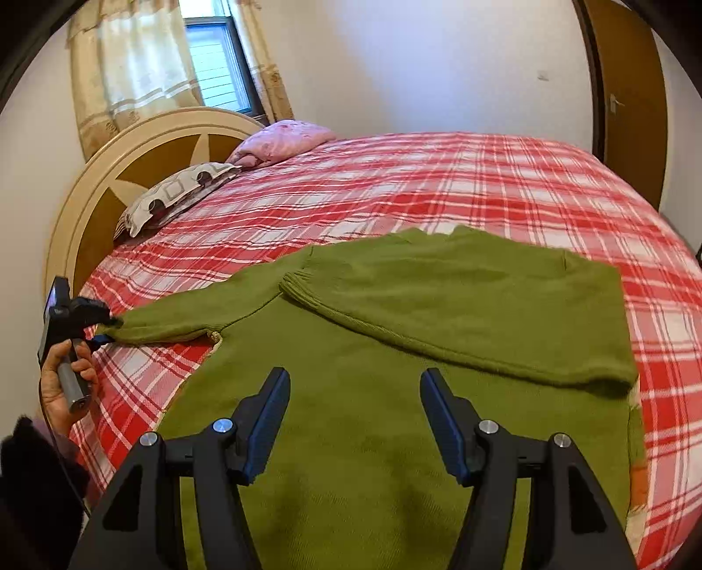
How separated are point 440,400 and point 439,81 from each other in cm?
231.3

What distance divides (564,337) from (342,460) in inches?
8.04

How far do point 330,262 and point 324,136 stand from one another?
4.496ft

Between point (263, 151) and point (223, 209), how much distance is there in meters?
0.624

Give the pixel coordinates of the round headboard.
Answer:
(114, 176)

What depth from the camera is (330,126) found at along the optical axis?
80.83 inches

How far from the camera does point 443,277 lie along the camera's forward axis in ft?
0.885

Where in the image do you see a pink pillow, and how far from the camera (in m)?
(281,140), 1.166 m

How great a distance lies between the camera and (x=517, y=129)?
1.485 metres

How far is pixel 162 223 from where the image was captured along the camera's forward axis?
0.831m

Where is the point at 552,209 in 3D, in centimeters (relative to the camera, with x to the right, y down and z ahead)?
(34.2, -16.0, 35.2)

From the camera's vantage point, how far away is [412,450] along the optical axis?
0.502 feet

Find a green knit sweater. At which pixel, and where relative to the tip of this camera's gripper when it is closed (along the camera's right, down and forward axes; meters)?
(351, 461), offset (-0.002, 0.068, 0.027)

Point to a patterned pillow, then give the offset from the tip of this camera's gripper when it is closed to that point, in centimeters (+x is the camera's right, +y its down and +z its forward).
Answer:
[176,193], offset (-71.6, -47.4, 72.1)

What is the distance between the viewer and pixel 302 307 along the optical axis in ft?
0.918

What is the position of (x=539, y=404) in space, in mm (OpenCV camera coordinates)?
(132, 73, 149)

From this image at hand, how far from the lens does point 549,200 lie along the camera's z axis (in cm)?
38.0

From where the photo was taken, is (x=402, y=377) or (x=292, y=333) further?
(x=292, y=333)

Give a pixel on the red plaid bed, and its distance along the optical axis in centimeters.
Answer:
[483, 184], 45.5 centimeters

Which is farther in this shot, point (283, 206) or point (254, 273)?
point (283, 206)

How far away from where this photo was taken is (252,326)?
0.267m

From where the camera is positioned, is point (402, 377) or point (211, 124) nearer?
point (402, 377)

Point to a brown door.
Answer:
(632, 88)
